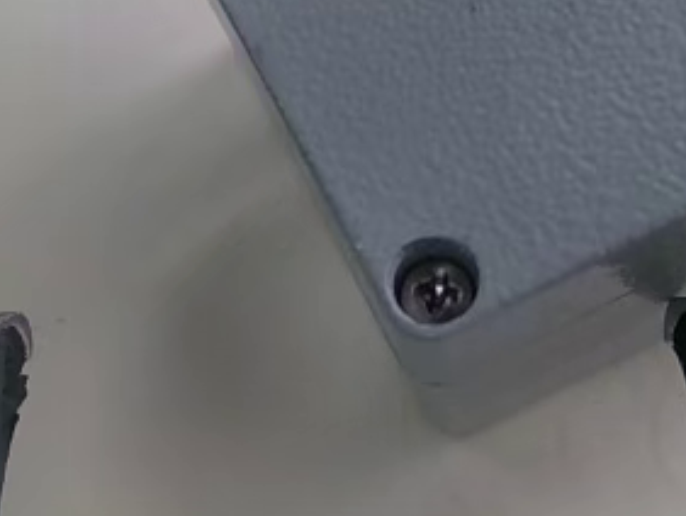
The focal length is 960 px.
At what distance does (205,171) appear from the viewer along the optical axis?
14.8 centimetres

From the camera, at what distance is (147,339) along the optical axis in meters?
0.138

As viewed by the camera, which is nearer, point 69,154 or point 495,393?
point 495,393

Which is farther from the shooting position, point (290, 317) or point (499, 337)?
point (290, 317)

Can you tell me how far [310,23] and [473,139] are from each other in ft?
0.064

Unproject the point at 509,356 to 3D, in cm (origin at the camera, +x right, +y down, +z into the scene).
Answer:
(1.6, 1.0, 9.3)

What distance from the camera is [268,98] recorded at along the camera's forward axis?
0.088m

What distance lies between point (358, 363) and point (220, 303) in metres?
0.022

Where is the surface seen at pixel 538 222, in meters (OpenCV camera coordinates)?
(0.016, -0.003, 0.079)

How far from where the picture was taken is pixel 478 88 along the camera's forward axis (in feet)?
0.277

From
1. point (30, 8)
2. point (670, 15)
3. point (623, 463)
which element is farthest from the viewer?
point (30, 8)

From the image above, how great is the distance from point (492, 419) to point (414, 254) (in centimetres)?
4.9

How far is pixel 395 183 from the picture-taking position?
0.083 metres

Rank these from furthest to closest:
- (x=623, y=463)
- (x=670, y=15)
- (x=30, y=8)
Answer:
(x=30, y=8), (x=623, y=463), (x=670, y=15)

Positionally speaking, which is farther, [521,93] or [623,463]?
[623,463]

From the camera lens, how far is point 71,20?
0.164 m

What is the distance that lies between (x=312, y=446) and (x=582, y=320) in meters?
0.051

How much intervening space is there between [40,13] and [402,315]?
0.377 ft

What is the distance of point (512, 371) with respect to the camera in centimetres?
9.8

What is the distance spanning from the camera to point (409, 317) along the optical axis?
0.080 metres

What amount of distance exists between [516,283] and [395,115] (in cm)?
1.9

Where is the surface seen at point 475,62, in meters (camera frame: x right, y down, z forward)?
(0.012, -0.017, 0.085)

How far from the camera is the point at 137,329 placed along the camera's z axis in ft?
0.455
